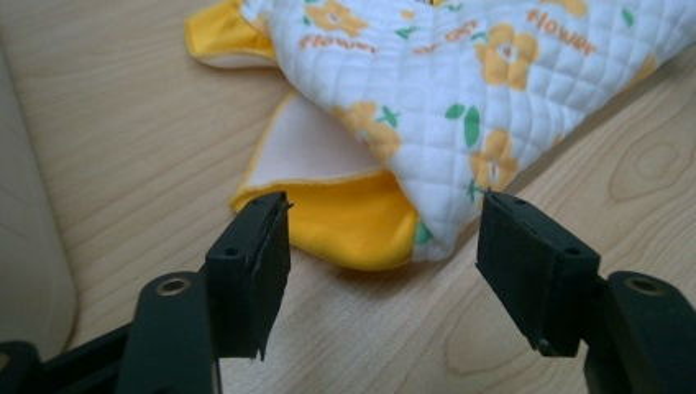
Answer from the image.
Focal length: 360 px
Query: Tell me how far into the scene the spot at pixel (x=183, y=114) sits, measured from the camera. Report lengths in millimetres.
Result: 175 mm
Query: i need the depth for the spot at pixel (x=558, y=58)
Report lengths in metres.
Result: 0.138 m
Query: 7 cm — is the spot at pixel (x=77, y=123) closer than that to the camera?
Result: No
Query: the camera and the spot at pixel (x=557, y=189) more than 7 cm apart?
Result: Yes
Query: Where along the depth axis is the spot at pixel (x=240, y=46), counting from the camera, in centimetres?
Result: 17.7 cm
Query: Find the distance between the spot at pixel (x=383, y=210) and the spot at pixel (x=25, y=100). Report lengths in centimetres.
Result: 19.4 cm
